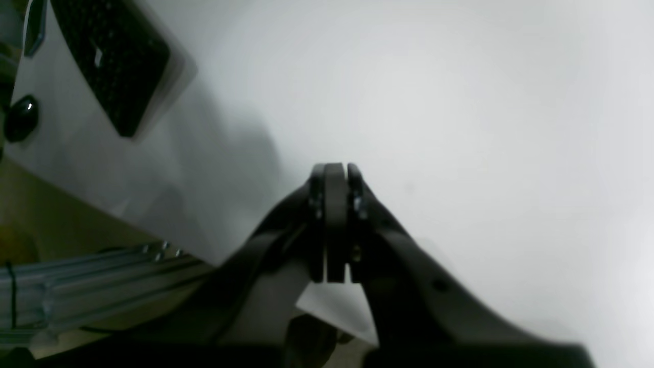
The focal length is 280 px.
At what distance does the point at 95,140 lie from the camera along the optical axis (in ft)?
1.21

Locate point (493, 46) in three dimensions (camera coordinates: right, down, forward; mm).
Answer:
(106, -93, 182)

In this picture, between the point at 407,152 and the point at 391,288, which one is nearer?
the point at 391,288

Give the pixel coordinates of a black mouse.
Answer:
(20,118)

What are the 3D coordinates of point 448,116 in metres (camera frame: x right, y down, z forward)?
(0.081, -0.049, 0.194)

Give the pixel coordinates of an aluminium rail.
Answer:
(91,285)

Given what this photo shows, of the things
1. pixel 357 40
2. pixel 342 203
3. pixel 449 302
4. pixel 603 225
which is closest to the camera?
pixel 449 302

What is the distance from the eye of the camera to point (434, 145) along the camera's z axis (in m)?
0.20

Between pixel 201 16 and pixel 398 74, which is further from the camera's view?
pixel 201 16

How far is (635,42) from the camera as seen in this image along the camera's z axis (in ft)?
0.49

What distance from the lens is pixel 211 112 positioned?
0.28 meters

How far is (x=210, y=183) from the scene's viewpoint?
0.934 feet

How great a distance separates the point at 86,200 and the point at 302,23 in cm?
38.5

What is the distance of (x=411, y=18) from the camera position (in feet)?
0.68

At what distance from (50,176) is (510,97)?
2.065 ft

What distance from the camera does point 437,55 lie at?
198 mm

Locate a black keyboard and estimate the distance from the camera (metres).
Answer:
[109, 56], 0.313 metres

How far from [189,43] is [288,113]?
15.2cm

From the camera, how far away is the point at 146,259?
36.0 centimetres

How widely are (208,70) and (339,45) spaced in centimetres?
14.5
